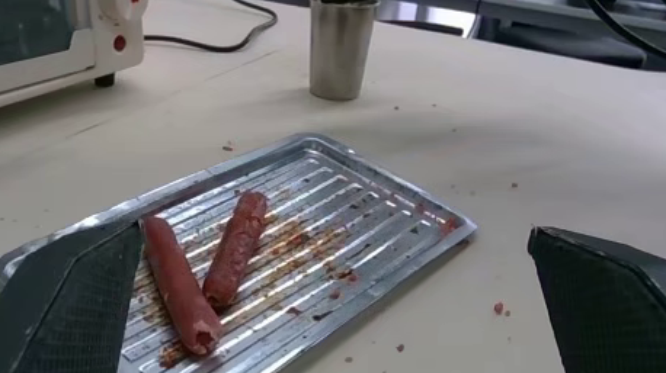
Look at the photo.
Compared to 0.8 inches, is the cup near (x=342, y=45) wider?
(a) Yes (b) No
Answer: (a) Yes
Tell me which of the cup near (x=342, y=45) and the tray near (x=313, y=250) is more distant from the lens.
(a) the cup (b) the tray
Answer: (a) the cup
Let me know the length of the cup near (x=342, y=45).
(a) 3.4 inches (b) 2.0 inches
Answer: (a) 3.4 inches
